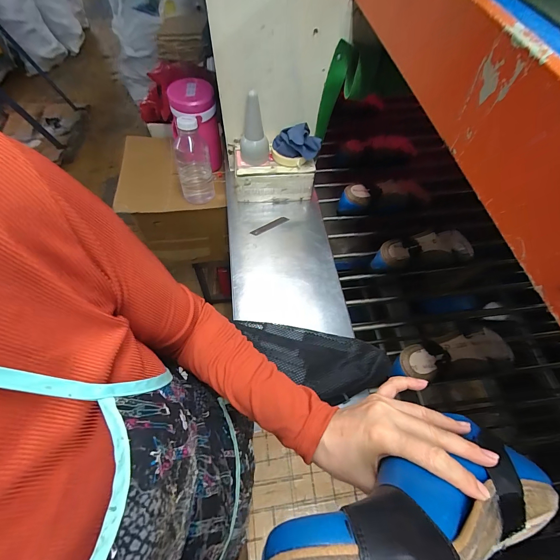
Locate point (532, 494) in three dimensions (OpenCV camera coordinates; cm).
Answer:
(19.4, 16.5, 22.6)

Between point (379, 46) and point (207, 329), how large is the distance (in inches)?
25.45

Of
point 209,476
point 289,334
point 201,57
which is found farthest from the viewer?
point 201,57

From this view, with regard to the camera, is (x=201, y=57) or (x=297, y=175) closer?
(x=297, y=175)

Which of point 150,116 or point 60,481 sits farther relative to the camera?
point 150,116

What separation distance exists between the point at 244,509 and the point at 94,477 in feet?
0.802

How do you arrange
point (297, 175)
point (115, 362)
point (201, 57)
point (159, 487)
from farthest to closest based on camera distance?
point (201, 57) > point (297, 175) > point (115, 362) > point (159, 487)

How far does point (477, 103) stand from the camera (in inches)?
10.64

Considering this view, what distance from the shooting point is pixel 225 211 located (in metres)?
0.878

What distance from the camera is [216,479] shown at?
0.278 m

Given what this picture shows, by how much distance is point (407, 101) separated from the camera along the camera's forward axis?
104.3cm

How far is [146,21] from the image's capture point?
1.702 meters

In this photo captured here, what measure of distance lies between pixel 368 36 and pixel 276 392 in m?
0.677

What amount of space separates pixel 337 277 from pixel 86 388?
55.9cm

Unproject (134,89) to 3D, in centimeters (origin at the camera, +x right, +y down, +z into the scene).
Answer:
(-103.8, -136.1, 209.4)

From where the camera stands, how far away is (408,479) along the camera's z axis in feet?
0.694

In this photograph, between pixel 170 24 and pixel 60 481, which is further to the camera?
pixel 170 24

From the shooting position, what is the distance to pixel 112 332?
18.1 cm

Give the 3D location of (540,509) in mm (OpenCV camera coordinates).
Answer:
(199, 175, 224)

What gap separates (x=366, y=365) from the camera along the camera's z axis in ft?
1.555

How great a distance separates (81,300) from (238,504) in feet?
1.004

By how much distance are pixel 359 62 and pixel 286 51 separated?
0.162 m

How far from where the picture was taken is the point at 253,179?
70.6cm
